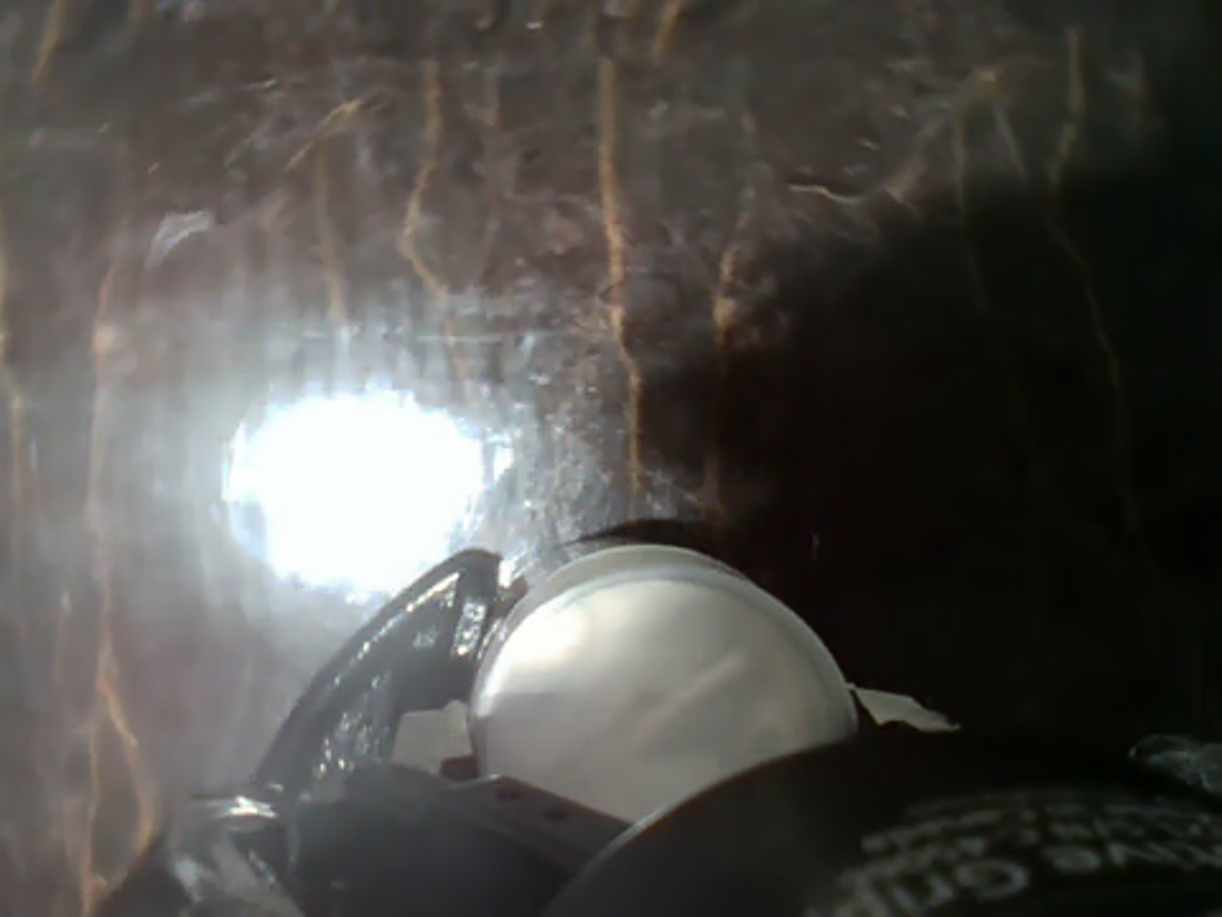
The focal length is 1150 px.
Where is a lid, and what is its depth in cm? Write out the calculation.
Position in the image: (663, 683)
Opposite edges: (473, 742), (792, 615)
Span in the image = √((792 − 473)² + (742 − 615)²) = 343 px
Physical span ≈ 6.0 cm
Depth = focal length × physical span / span in the image = 1150 × 6.0 / 343 = 20.1 cm
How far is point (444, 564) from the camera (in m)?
0.271
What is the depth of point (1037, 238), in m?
0.266
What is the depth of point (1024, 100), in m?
0.266
